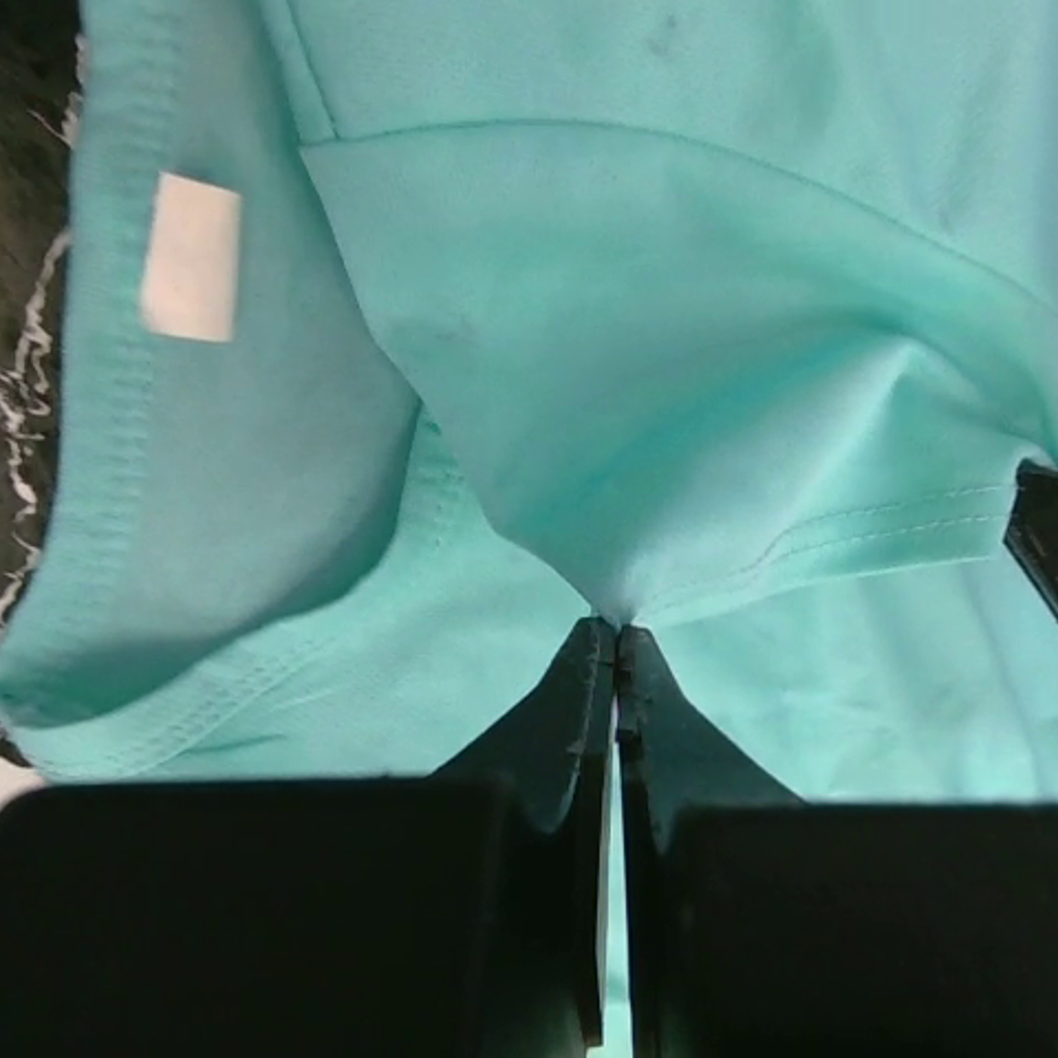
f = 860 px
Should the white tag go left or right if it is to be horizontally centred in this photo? Right.
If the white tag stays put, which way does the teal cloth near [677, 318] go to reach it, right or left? Left.
